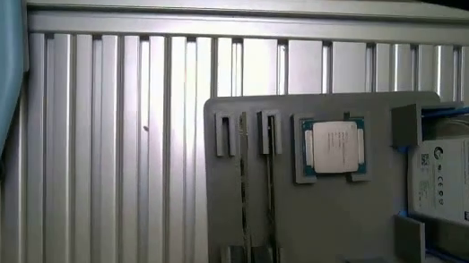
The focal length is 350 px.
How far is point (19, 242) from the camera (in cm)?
29.7
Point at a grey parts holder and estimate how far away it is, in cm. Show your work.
Location: (333, 220)
Edges: (207, 196), (405, 191)
Span in the image = √((405 - 207)² + (196 - 191)²) = 198 px
True span ≈ 17.3 cm
Distance from the camera = focal length · true span / span in the image = 350 · 17.3 / 198 = 30.6 cm
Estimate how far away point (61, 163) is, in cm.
29.9
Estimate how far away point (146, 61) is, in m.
0.303
